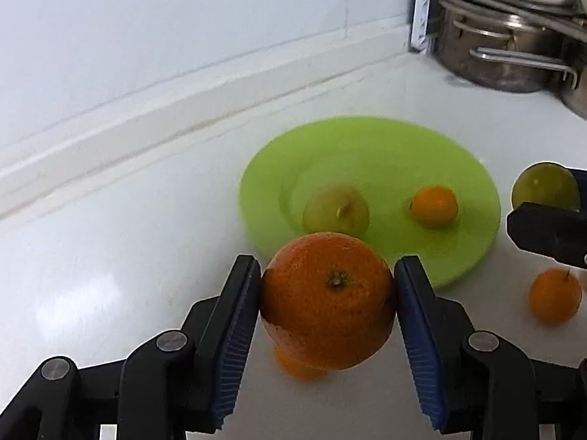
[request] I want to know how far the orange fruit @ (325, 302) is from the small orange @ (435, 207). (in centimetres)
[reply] 22
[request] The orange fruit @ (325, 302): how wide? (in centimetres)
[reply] 4
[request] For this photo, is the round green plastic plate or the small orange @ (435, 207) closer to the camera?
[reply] small orange
